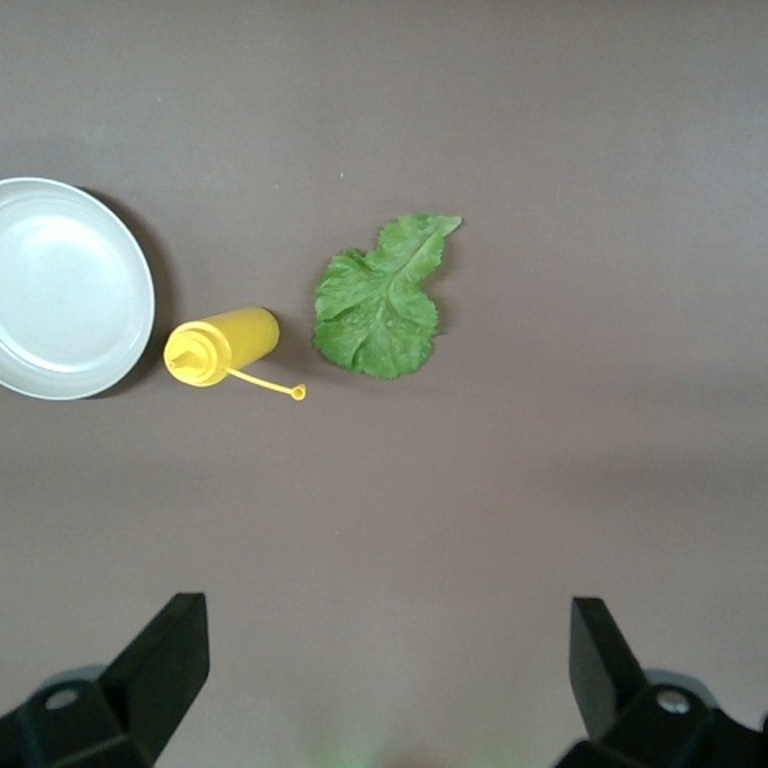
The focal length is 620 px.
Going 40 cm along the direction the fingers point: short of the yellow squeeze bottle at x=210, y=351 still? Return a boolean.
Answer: false
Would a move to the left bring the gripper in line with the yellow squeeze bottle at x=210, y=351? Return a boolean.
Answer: true
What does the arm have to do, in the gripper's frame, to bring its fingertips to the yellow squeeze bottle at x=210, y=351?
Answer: 14.5 cm to the left, then 5.3 cm up, then 28.1 cm forward
